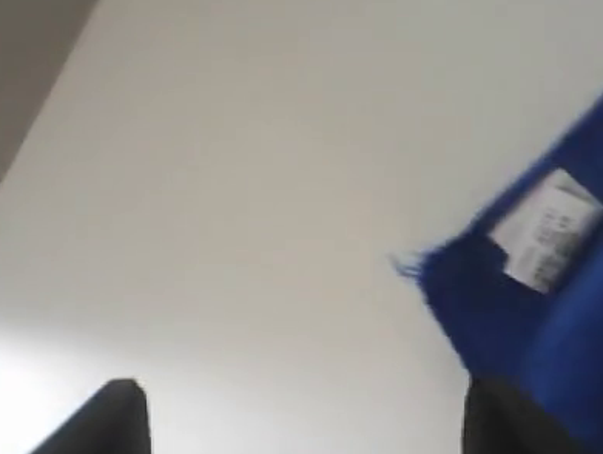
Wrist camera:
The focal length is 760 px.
The direct distance between the spot at pixel (293, 159) and the white tag at pixel (548, 250) works out to 11.0 cm.
The real-world distance between the spot at pixel (386, 101) and the spot at pixel (525, 118) is approximately 5.4 cm.
A straight line from the spot at pixel (261, 8) to the spot at pixel (451, 81) would be 11.8 cm long.
In this photo, of the spot at pixel (386, 101) and the white tag at pixel (548, 250), the more distant one is the spot at pixel (386, 101).
Along the camera's viewing axis, the spot at pixel (188, 201) is 31.9 cm out.
